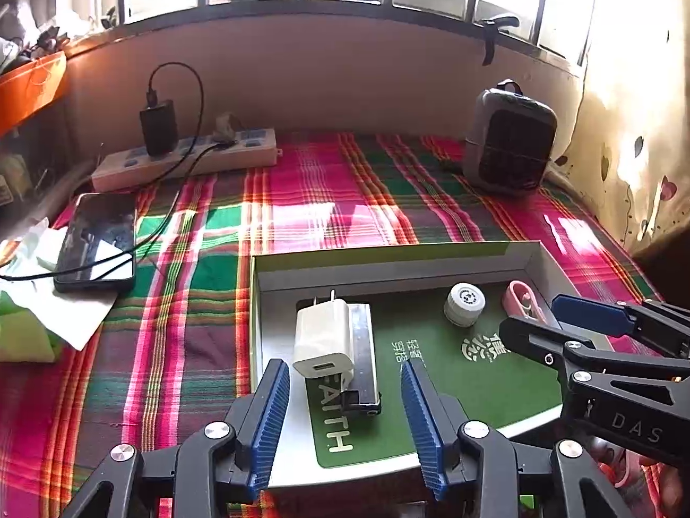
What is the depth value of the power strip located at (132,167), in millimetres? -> Approximately 332 mm.
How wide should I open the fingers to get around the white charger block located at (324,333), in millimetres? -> Looks like 33 mm.
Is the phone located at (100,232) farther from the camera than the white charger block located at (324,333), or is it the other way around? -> The farther one is the phone.
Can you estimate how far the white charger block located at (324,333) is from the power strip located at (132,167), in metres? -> The distance is about 0.342 m.
